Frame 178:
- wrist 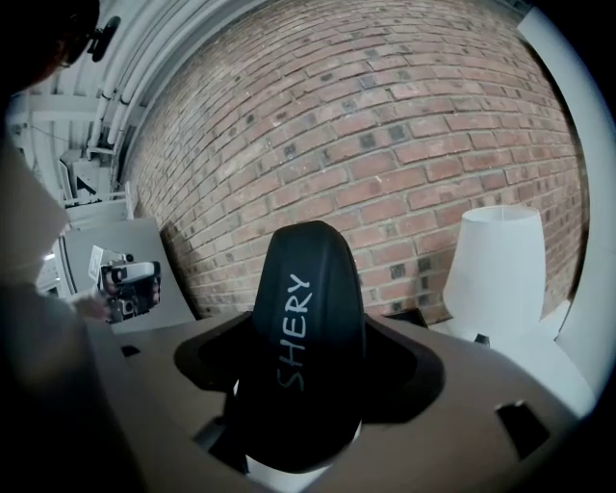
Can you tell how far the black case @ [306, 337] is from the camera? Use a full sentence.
The black case @ [306, 337] appears at a camera distance of 7.2 centimetres.
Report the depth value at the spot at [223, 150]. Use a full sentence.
Relative to the camera, the spot at [223, 150] sits at a depth of 42.6 centimetres.
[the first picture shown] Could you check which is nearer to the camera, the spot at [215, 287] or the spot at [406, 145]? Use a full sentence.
For the spot at [215, 287] versus the spot at [406, 145], closer to the camera is the spot at [406, 145].
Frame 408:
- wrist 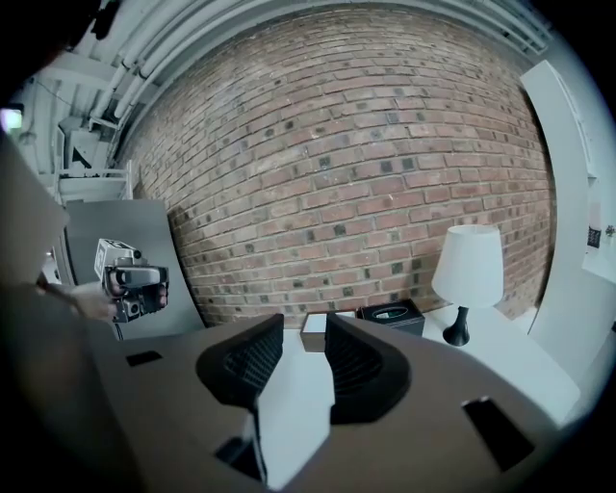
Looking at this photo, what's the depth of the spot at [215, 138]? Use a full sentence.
From the viewpoint of this photo, the spot at [215, 138] is 51.1 centimetres away.
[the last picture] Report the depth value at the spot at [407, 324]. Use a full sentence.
The z-distance from the camera to the spot at [407, 324] is 37.9 centimetres.
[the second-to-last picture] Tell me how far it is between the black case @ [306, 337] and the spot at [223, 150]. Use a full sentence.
The Euclidean distance from the black case @ [306, 337] to the spot at [223, 150] measures 61.1 centimetres.
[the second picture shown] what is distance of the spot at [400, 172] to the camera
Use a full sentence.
The camera sees the spot at [400, 172] at a depth of 41.7 centimetres.
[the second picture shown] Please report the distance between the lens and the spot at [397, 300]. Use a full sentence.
The spot at [397, 300] has a depth from the camera of 50.2 centimetres.
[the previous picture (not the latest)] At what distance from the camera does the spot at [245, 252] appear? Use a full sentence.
The range from the camera to the spot at [245, 252] is 49.8 centimetres.
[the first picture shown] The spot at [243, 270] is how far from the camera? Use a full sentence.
The spot at [243, 270] appears at a camera distance of 52.2 centimetres.
